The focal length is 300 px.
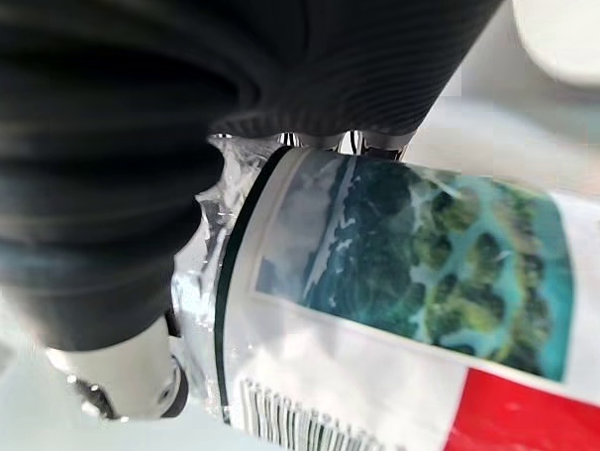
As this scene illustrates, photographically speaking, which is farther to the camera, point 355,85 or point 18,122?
point 355,85

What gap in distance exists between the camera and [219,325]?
0.227ft

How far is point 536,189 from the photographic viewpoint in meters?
0.075

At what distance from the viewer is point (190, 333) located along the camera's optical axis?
74mm

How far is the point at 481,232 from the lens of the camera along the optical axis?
0.211 feet

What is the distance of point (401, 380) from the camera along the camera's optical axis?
6.1 centimetres

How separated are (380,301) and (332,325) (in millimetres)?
12

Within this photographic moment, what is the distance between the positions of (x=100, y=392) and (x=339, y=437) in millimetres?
56

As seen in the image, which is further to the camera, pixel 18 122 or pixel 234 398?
pixel 234 398

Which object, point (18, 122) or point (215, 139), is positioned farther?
point (215, 139)

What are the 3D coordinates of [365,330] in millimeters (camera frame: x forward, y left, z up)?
(63, -14, -22)

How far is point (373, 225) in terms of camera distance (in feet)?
0.233

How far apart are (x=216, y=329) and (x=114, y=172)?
41mm

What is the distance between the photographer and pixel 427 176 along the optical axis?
7.8 centimetres

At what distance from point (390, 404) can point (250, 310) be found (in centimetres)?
3.5

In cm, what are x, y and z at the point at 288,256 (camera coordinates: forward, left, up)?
(7.0, 0.3, -0.7)

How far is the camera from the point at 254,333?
0.068 meters

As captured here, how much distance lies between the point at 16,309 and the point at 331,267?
0.061m

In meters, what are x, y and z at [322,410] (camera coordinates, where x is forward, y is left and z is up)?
(0.064, -0.005, -0.040)

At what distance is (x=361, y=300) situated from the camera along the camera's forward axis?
0.065 meters
